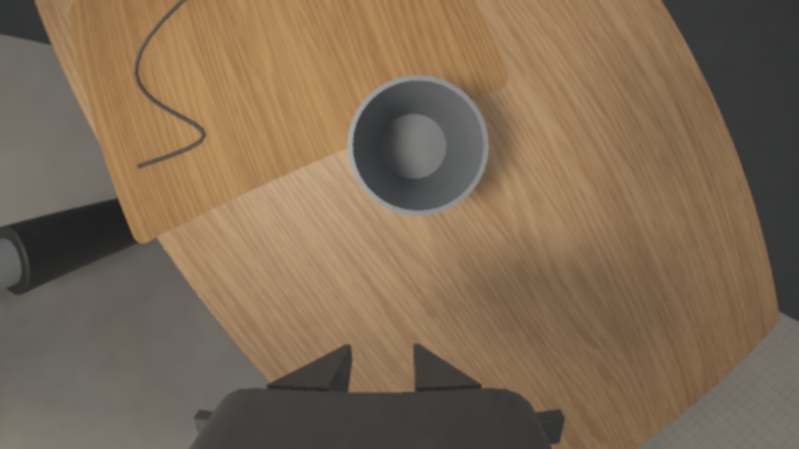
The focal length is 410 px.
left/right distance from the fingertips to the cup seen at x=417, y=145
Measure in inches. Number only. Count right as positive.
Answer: 0.8
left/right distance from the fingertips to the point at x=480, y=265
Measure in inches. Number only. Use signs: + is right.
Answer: 3.0
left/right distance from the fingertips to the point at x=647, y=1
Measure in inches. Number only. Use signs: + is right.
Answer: 9.8
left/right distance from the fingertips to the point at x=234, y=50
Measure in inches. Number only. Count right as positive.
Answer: -5.5
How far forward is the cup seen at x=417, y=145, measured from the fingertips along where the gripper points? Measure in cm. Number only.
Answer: 18.6
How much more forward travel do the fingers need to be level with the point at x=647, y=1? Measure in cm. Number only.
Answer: 19.0
